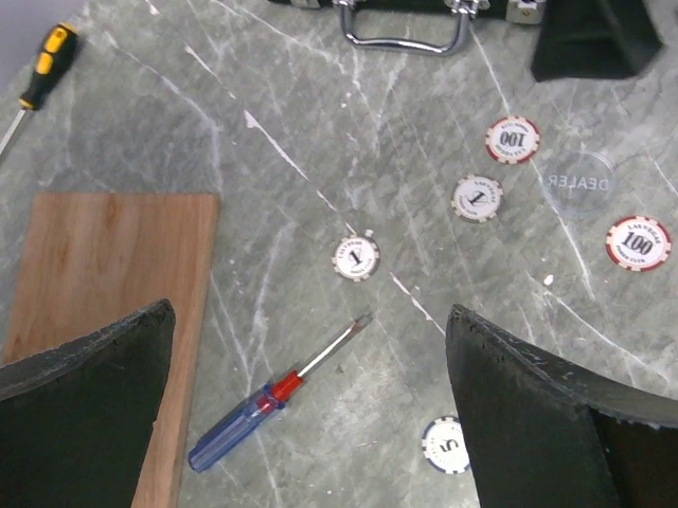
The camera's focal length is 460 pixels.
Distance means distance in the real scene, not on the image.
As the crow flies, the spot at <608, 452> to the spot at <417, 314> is 30.2 cm.
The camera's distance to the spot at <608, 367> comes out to 32.1 cm.
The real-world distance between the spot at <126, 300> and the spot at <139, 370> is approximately 33.9 cm.
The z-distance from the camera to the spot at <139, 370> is 11.9 cm.
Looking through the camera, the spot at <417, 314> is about 36.3 cm away.
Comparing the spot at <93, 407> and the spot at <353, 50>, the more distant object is the spot at <353, 50>.
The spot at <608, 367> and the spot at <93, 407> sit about 33.3 cm from each other.
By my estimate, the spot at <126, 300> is 42.4 cm from the camera.
